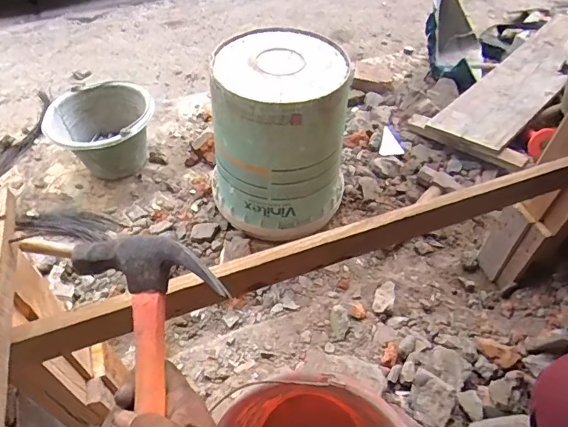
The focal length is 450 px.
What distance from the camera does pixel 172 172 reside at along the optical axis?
1211mm

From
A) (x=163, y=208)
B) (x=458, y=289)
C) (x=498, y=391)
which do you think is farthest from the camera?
(x=163, y=208)

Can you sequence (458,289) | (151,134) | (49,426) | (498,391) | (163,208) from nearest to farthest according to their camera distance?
(49,426), (498,391), (458,289), (163,208), (151,134)

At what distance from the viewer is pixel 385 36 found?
2198mm

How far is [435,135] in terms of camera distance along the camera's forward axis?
1209 mm

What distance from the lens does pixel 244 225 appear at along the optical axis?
1042 millimetres

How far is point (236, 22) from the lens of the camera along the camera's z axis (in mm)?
2157

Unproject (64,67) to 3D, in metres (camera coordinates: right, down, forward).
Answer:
(-0.936, -0.621, 1.902)

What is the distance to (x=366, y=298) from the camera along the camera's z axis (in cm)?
91.0

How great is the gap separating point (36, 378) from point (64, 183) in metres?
0.790

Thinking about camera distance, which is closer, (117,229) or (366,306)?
(366,306)

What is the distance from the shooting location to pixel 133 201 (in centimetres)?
113.9

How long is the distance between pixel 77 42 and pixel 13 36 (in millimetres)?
315

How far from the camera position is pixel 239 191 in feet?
3.191

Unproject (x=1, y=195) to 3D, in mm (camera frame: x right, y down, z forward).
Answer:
(-264, -17, 416)

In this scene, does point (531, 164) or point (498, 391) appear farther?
point (531, 164)

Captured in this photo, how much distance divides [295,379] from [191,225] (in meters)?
0.609

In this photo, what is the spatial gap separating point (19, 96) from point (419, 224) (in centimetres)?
175.9

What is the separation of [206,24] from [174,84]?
1.706 feet

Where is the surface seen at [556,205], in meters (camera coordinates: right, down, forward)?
(0.488, -0.015, 0.797)

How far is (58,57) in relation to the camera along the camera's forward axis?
197.5cm

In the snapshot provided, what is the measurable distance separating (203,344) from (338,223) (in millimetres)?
441

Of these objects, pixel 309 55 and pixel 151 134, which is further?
pixel 151 134
